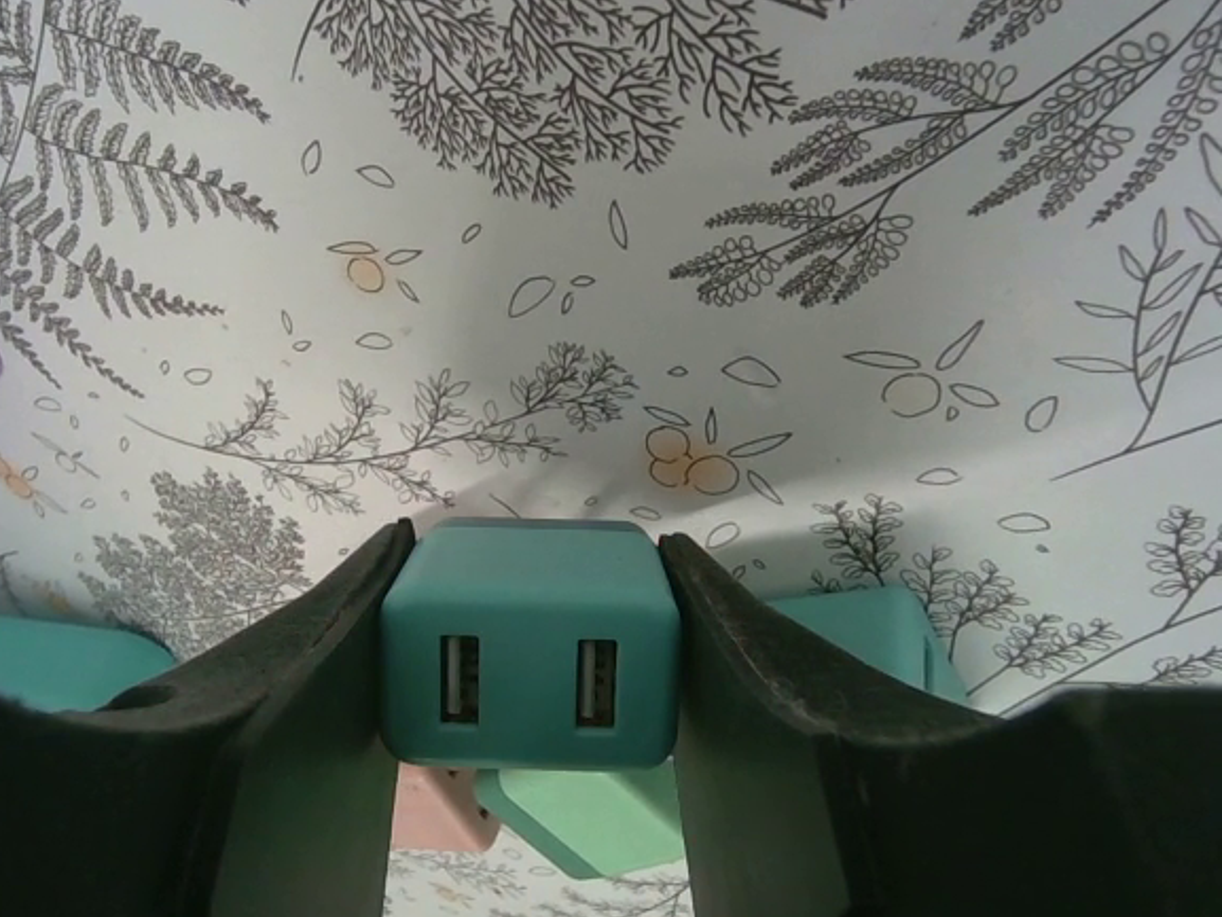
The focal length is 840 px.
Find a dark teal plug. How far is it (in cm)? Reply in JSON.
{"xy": [528, 630], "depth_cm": 10.9}
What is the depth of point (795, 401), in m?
0.134
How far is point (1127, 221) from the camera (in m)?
0.102
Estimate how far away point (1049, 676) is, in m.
0.148
